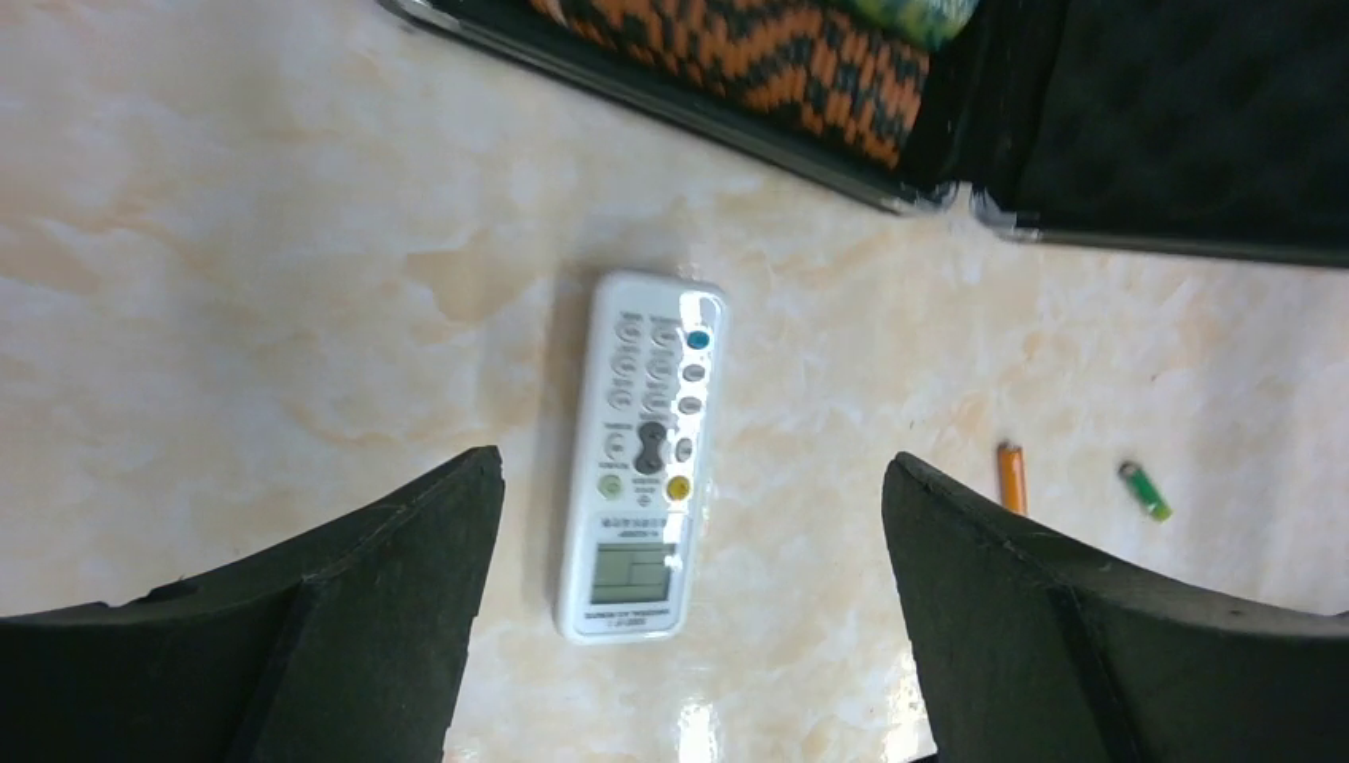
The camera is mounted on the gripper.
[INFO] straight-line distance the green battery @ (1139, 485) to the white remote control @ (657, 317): 0.300 meters
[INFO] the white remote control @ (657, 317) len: 0.131 meters
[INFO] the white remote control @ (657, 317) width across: 0.048 meters
